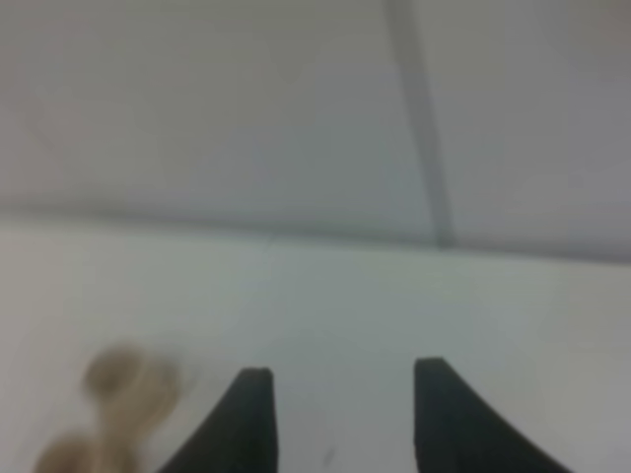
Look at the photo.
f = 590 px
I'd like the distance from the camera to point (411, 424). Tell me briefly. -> 18in.
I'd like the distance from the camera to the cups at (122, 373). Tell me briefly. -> 20in.
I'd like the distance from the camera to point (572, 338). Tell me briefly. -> 18in.
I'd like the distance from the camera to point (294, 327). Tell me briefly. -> 21in.
